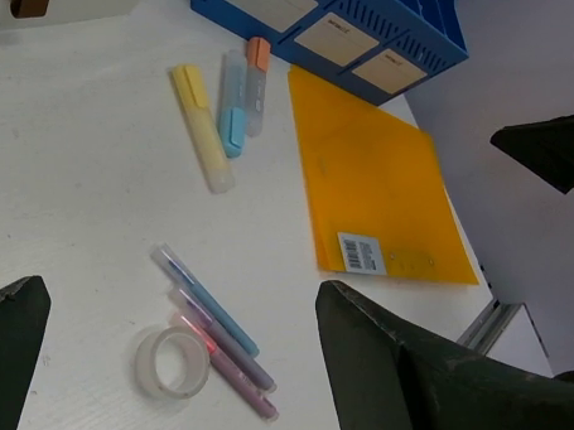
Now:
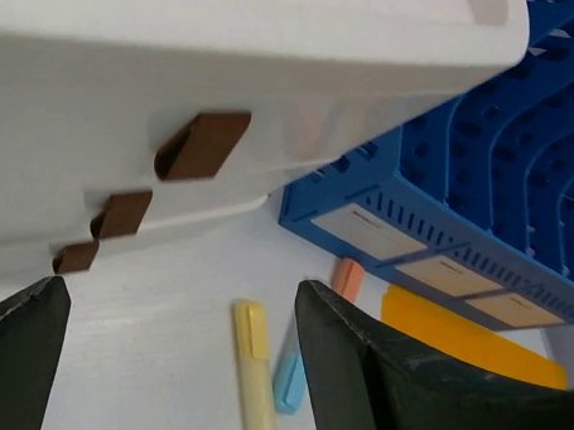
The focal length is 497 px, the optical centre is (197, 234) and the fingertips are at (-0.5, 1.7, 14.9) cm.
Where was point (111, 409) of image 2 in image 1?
[88, 150]
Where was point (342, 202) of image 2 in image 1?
out of view
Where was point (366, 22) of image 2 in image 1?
out of view
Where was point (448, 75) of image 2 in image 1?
out of view
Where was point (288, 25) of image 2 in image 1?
out of view
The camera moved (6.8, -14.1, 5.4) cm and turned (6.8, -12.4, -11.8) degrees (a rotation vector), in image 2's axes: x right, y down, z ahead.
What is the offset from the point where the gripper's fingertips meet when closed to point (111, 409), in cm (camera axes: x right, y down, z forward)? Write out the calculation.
Match in image 1: (88, 150)
Lens distortion: small
With the camera's turn undone = (88, 150) rotated by (-6.8, 12.4, 11.8) degrees = (210, 202)
Parallax in y = 202 − 409 = -207 px
Pixels from centre = 202 − 234 = -32 px
Depth = (focal length × move down − pixels from centre × move ahead) / parallax = (497 × (-14.1) − (-32) × 5.4) / (-207) = (-7007.7 − (-172.8)) / (-207) = -6834.9 / (-207) = 33.0 cm
Right of the camera = (x − centre x) × depth / focal length = (111 − 197) × 33.0 / 497 = -5.7 cm
Down from the camera = (y − centre y) × depth / focal length = (409 − 234) × 33.0 / 497 = 11.6 cm
Offset = (right, down, depth) − fingertips = (-5.7, 11.6, 33.0) − (-0.5, 1.7, 14.9) = (-5.2, 9.9, 18.1) cm
Between the fingers? no
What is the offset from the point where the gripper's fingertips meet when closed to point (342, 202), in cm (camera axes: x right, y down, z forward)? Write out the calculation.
Match in image 1: out of view, so can't triangulate
Depth by eye ≈ 37.9 cm
Right of the camera = (x − centre x) × depth / focal length = (342 − 197) × 37.9 / 497 = 11.1 cm
Down from the camera = (y − centre y) × depth / focal length = (202 − 234) × 37.9 / 497 = -2.4 cm
Offset = (right, down, depth) − fingertips = (11.1, -2.4, 37.9) − (-0.5, 1.7, 14.9) = (11.6, -4.1, 23.0) cm
Between the fingers? no
